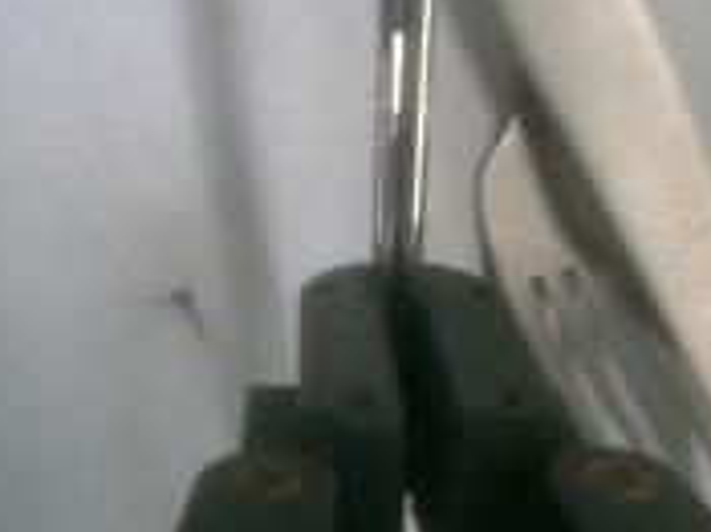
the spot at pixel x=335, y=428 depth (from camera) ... 3 in
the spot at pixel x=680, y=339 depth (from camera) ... 6 in
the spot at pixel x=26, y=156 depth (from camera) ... 5 in
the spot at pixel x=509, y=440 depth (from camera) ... 3 in
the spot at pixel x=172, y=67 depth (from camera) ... 5 in
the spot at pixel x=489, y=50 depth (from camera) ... 6 in
